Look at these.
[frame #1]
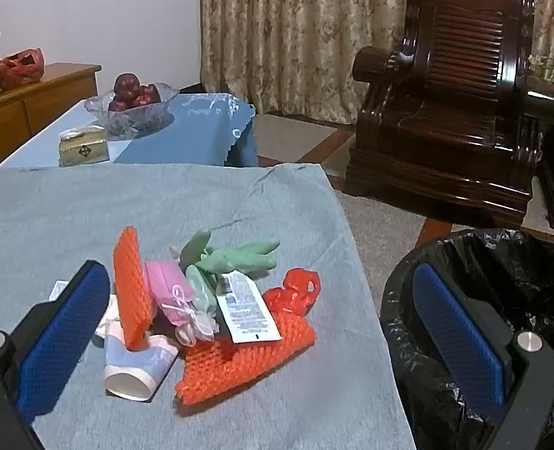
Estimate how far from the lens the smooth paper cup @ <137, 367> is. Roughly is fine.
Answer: 0.3 m.
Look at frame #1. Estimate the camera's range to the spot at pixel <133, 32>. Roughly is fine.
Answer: 2.0 m.
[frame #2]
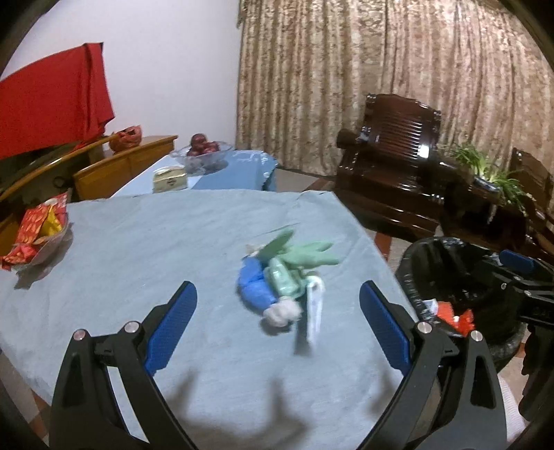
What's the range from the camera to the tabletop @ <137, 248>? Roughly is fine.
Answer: 0.4 m.
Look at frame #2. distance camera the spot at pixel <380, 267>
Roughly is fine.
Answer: 0.3 m.
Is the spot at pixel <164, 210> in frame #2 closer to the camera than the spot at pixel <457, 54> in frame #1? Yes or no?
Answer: Yes.
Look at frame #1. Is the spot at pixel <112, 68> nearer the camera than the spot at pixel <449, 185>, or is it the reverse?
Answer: The spot at pixel <449, 185>.
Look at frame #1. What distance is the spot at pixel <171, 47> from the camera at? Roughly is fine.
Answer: 2.3 m.
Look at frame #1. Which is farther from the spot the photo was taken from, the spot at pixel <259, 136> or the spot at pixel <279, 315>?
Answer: The spot at pixel <259, 136>.
